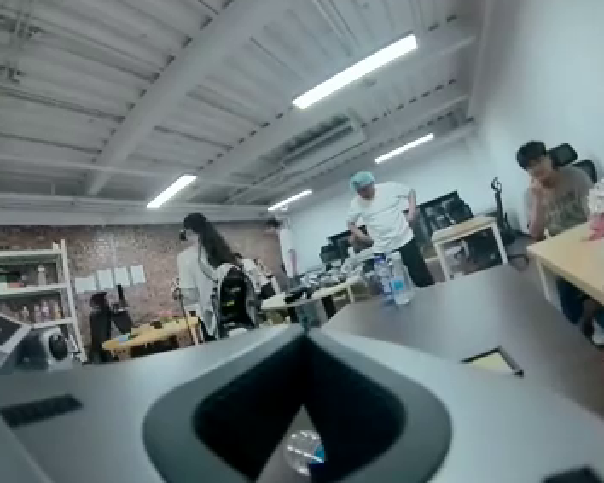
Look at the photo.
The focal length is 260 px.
1. Checking: how far is the surface at <149, 168> from my camera right now, in feet?
12 ft
2. i need the depth for the surface at <471, 110>
Measure in feet.
12 ft
3. Compare the depth of the surface at <145, 248> and the surface at <475, 23>. Which is farther?
the surface at <145, 248>
4. What's the depth of the surface at <476, 34> in this frame, in feet?
7 ft
5. How far is the surface at <84, 120> to the surface at <149, 168>, in feet?
5 ft
6. How far away does the surface at <325, 200> sit from the point where this was shot, in feet?
16 ft
